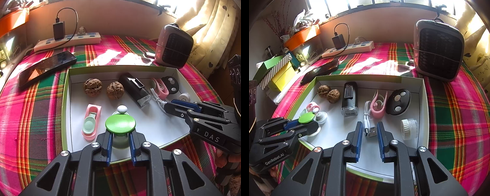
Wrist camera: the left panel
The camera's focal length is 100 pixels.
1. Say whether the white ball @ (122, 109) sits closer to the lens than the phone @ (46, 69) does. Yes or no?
Yes
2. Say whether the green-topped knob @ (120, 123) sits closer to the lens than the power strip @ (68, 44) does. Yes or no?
Yes
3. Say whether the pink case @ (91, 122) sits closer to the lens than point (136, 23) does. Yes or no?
Yes
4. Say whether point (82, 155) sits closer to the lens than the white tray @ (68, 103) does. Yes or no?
Yes
